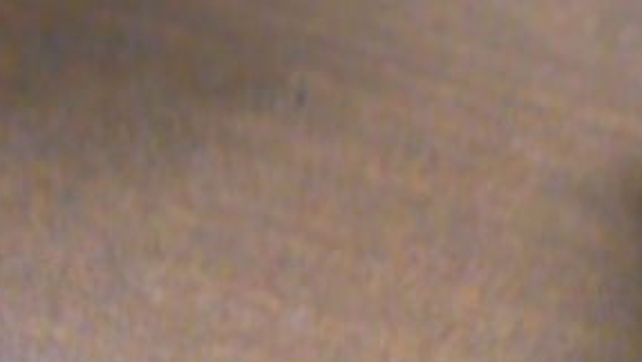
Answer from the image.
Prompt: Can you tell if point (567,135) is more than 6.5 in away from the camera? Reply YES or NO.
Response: YES.

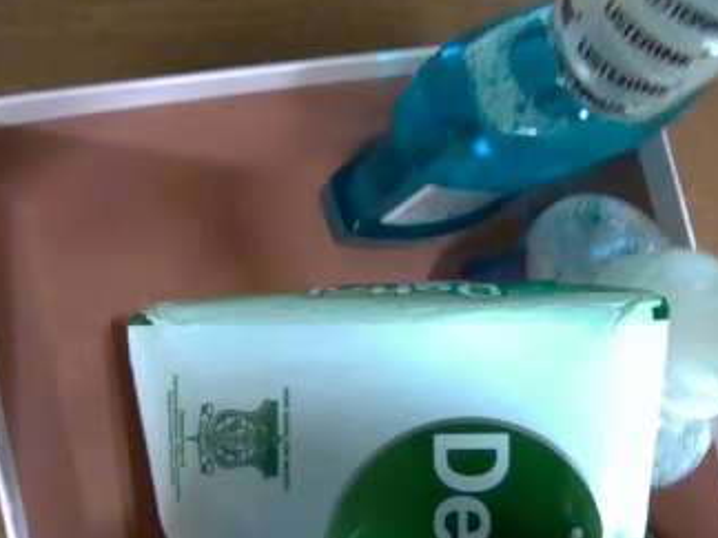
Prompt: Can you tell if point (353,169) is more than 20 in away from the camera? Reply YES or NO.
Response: NO.

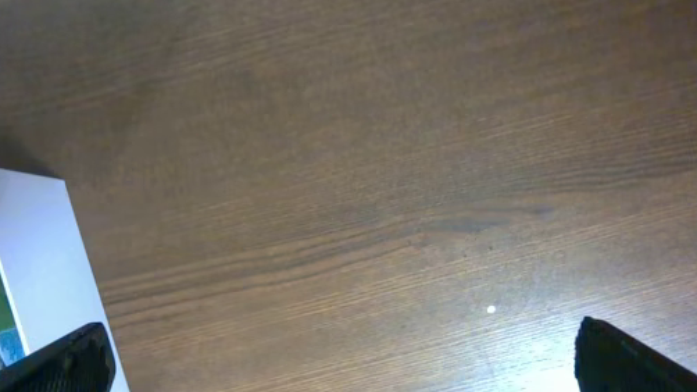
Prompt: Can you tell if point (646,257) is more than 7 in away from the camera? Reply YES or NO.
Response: YES.

